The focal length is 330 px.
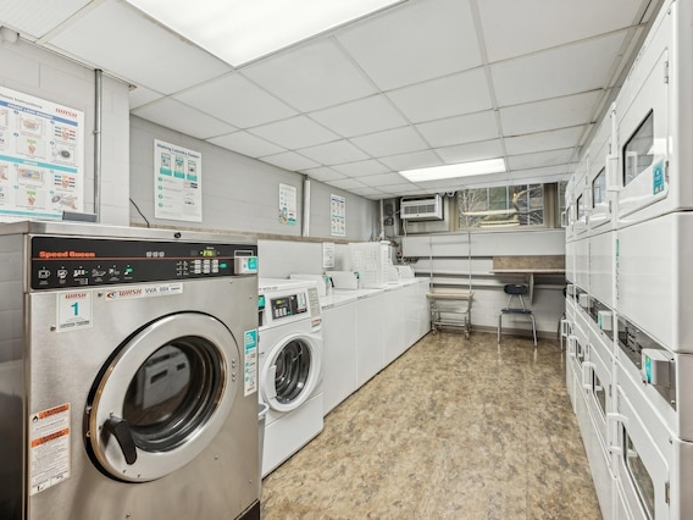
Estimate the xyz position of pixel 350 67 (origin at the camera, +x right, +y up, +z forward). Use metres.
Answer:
(0.02, 1.06, 1.85)

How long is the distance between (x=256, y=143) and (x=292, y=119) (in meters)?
0.62

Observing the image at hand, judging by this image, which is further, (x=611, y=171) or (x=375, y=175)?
(x=375, y=175)

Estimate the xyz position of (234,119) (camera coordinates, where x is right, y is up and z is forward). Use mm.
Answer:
(-822, 1039, 2473)

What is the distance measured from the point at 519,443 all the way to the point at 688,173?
2.21 metres

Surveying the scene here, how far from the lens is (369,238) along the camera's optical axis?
19.4 feet

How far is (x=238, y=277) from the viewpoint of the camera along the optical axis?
1355 millimetres

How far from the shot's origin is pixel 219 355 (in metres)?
1.30

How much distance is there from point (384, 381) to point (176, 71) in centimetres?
312

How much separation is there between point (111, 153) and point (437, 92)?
2022mm

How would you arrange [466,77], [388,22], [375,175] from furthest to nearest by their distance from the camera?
[375,175]
[466,77]
[388,22]

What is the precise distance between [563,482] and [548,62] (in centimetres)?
236

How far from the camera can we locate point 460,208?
5.68m

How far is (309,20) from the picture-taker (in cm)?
148

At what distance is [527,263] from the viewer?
5.12 m

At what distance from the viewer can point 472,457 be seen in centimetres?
216

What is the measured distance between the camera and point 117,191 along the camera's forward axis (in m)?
2.03

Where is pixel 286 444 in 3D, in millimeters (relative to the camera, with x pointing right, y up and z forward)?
(-385, -1178, 2138)

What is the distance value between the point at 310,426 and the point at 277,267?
1.77 meters

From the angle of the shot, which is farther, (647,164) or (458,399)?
(458,399)

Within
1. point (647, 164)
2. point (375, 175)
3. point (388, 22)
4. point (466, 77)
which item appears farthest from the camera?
point (375, 175)

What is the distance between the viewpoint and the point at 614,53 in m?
1.74

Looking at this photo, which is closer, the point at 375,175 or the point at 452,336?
the point at 375,175
